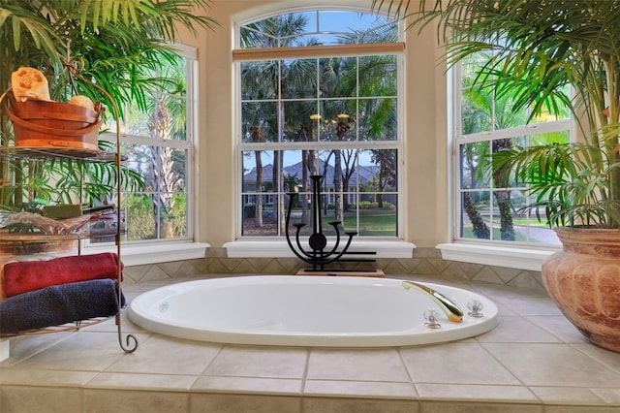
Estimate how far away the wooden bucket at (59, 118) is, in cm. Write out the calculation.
Opposite edges: (8, 116), (99, 129)
Real size ~ 31.0 cm
Size in the image = sqrt((99 - 8)**2 + (129 - 116)**2) = 92 px
Focal length ~ 350 px
Distance from the camera = focal length * real size / size in the image = 350 * 31.0 / 92 = 117.9 cm
